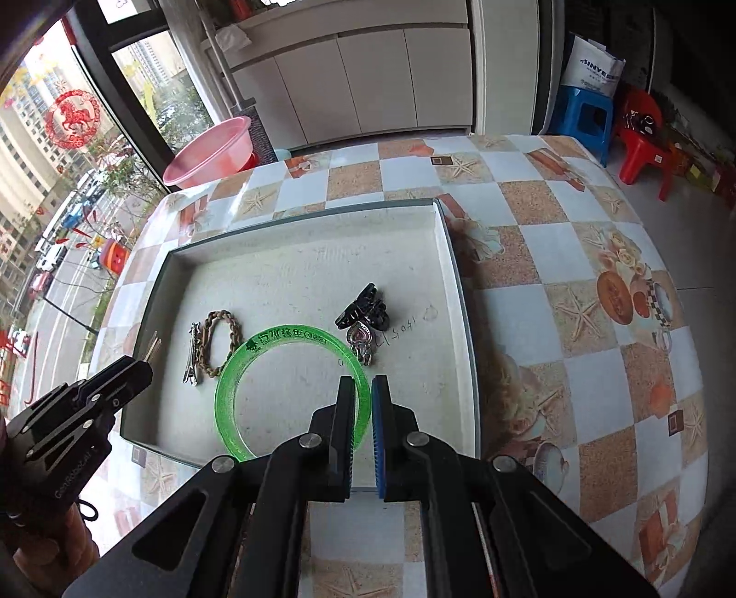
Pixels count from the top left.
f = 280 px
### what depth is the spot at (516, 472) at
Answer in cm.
About 6.1 centimeters

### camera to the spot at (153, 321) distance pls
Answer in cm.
About 23.7 centimeters

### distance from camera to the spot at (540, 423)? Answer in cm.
About 15.3 centimeters

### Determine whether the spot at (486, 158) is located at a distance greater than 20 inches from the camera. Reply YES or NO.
NO

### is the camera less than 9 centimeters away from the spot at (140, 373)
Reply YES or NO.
NO

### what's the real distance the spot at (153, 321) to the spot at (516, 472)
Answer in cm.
About 31.5 centimeters

